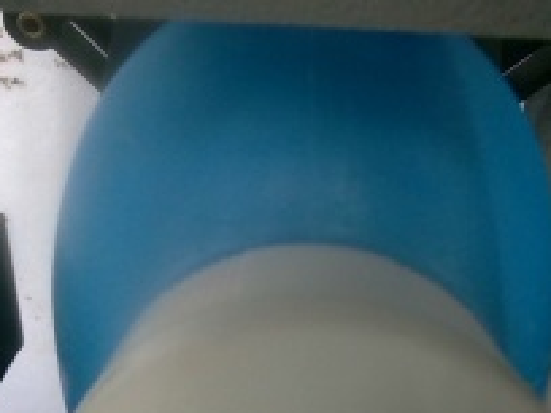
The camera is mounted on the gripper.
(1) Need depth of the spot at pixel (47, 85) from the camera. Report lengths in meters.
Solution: roughly 0.261 m
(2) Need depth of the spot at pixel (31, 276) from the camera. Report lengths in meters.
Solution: roughly 0.286 m
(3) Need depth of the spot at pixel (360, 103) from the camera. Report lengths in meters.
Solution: roughly 0.075 m
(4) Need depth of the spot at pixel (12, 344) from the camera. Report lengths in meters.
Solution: roughly 0.111 m
